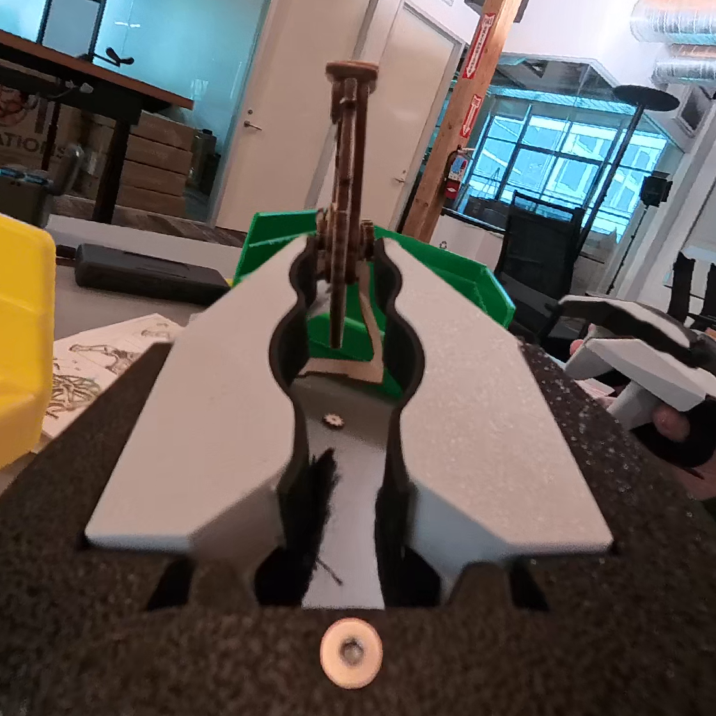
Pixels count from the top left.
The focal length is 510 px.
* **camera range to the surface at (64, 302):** 367 millimetres
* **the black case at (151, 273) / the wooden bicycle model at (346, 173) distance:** 349 millimetres
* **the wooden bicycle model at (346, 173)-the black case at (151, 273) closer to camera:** the wooden bicycle model
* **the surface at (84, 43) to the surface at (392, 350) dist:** 2555 millimetres
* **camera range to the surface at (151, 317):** 387 millimetres
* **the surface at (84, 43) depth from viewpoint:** 1960 millimetres
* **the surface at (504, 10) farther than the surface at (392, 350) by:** 3250 millimetres
